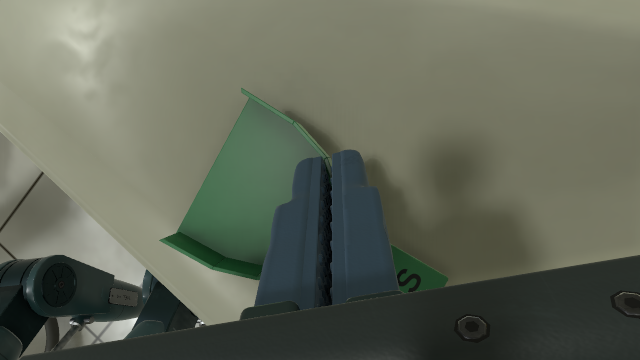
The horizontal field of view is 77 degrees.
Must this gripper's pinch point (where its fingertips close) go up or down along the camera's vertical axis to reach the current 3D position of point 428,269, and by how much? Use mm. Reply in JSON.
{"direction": "down", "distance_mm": 38}

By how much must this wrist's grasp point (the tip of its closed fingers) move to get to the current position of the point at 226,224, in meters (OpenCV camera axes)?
(-0.045, 0.020, 0.018)

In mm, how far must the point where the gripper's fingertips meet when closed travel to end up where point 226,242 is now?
56

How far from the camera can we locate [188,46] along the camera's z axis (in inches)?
8.28

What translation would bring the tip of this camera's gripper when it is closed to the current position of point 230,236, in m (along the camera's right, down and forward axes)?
(-0.043, 0.025, 0.018)

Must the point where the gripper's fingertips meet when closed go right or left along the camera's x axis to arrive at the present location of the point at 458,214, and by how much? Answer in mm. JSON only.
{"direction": "right", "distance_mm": 63}

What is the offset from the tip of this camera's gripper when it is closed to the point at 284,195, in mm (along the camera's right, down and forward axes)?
(-20, 8, 15)

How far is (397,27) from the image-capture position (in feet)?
0.64

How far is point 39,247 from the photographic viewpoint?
3.972 ft

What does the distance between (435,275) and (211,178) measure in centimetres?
10.1

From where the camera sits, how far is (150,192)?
219 millimetres

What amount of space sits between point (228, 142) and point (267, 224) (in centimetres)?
3.8

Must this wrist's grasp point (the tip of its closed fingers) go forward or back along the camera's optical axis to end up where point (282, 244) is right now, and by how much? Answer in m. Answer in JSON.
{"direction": "back", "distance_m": 0.047}

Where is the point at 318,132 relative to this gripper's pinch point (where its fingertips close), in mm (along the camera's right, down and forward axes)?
(-6, -23, 51)

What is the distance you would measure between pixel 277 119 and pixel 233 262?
2.44 inches

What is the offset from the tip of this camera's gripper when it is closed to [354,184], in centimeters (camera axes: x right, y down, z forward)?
(0.6, 0.3, -2.9)

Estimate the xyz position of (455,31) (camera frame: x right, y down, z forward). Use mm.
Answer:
(65, -71, 192)

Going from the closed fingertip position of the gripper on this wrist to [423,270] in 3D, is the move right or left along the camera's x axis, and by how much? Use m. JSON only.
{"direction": "right", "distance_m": 0.037}

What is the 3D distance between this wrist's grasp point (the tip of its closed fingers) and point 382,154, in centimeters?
5.6

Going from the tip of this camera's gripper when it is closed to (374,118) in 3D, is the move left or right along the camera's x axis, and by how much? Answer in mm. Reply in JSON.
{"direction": "right", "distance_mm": 22}
